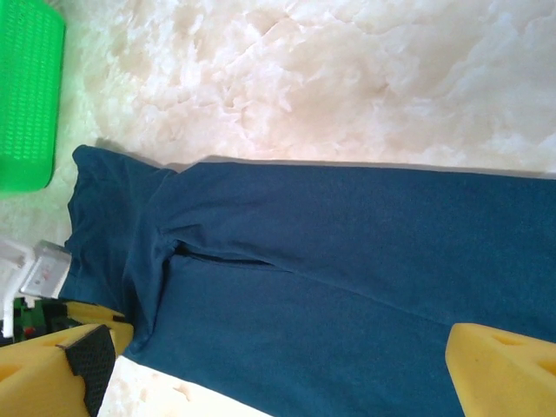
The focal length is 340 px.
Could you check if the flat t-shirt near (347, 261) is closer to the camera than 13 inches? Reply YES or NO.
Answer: YES
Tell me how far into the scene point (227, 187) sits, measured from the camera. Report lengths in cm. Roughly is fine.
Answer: About 33 centimetres
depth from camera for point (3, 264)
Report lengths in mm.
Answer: About 272 millimetres
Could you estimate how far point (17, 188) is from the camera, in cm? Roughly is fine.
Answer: About 51 centimetres
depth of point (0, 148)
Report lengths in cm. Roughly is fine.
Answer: About 47 centimetres
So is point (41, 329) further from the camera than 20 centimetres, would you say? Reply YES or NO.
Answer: YES
